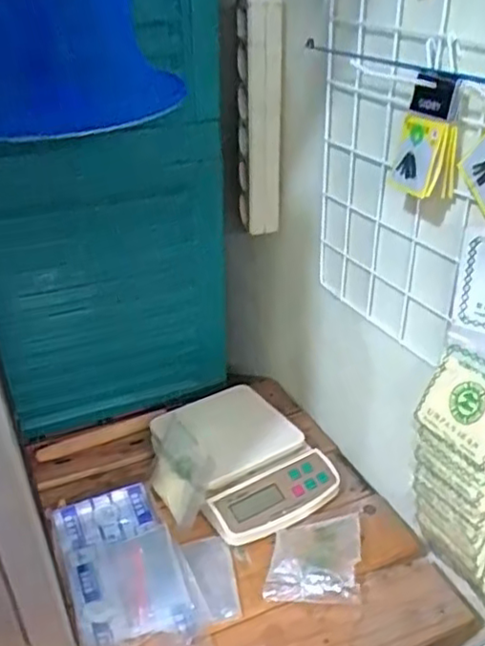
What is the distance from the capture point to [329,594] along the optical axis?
2.044 feet

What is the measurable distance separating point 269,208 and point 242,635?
46.5 centimetres

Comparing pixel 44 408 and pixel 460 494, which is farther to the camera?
pixel 44 408

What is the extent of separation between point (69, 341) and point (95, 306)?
57 millimetres

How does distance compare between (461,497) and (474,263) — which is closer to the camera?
(474,263)

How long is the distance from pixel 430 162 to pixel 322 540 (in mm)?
401

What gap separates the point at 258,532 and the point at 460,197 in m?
0.400

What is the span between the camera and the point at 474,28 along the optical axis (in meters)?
0.499

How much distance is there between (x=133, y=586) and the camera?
0.632m

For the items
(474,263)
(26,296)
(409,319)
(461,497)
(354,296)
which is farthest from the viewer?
(26,296)

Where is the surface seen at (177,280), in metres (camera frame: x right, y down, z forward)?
(-0.088, -0.057, 0.882)

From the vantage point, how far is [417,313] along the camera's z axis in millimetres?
636

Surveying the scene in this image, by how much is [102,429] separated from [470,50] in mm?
606

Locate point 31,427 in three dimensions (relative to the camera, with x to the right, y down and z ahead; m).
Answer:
(-0.279, 0.138, 0.859)

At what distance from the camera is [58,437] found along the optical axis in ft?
2.756

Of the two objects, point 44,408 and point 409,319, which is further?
point 44,408

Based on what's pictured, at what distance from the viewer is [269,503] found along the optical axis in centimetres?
72.2

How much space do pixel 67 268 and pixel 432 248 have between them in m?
0.459

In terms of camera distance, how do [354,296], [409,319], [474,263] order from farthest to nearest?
[354,296], [409,319], [474,263]

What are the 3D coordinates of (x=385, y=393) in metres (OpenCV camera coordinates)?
(0.178, 0.088, 0.796)

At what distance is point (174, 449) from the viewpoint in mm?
755

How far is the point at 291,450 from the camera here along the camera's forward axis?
2.465ft

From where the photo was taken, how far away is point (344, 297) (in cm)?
72.5
